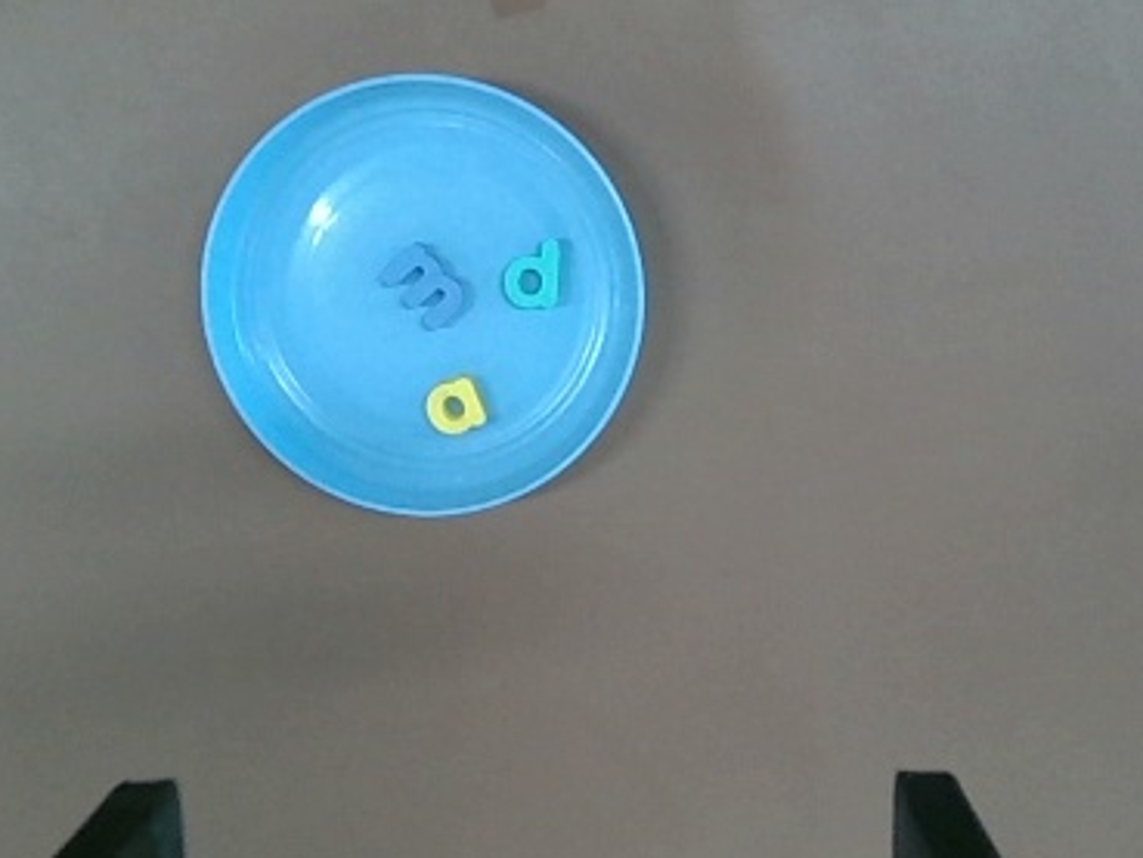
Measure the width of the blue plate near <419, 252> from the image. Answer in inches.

7.8 inches.

